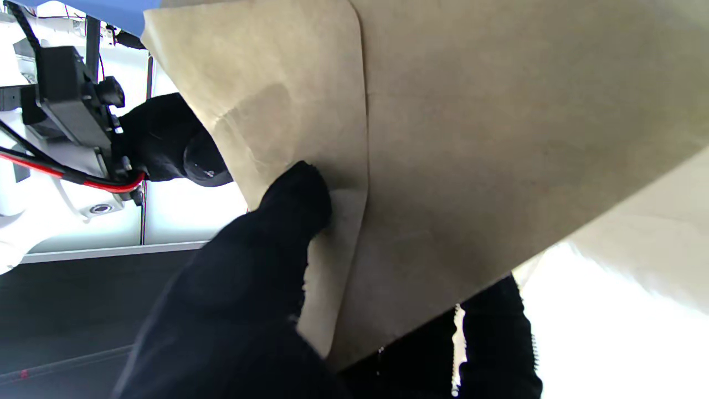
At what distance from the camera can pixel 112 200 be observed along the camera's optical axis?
0.652ft

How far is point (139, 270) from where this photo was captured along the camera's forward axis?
2923 mm

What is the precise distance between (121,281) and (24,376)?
929 mm

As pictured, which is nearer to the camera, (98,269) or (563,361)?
(563,361)

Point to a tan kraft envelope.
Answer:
(471, 166)

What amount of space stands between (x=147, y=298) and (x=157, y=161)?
10.515 feet

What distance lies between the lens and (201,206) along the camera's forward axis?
10.537ft

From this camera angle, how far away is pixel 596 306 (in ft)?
1.272

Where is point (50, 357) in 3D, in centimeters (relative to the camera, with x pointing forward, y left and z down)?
(211.1, 208.3, 108.7)

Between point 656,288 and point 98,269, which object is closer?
point 656,288

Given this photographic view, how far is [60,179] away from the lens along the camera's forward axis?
170mm

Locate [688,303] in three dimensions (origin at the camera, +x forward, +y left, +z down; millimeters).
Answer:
(313, -367, 104)

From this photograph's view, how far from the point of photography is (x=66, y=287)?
2497 millimetres

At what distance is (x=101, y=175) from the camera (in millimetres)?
185

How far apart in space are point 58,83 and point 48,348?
3028 mm

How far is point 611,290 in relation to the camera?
1.236 feet

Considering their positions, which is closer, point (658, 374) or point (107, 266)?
point (658, 374)

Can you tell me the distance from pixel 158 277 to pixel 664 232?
3.500m
